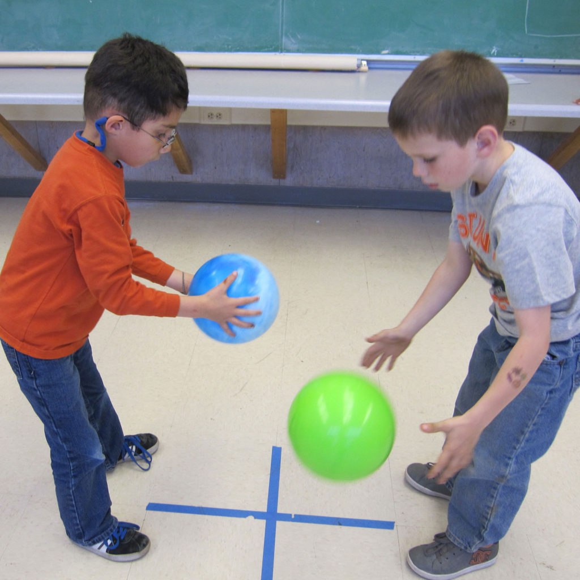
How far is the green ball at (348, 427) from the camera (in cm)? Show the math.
Endpoints: (341, 371), (341, 482)
Physical size ~ 27.8 cm
Size in the image = 482 - 371 = 111 px
Focal length ~ 500 px
Depth = focal length * physical size / size in the image = 500 * 27.8 / 111 = 125.2 cm
